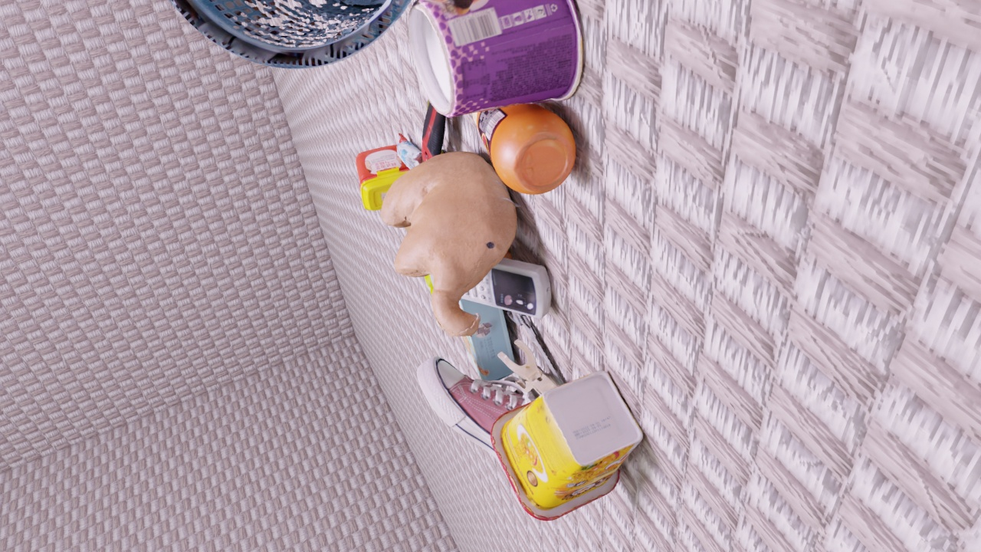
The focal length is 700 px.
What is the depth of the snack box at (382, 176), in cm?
109.6
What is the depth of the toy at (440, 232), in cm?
72.2
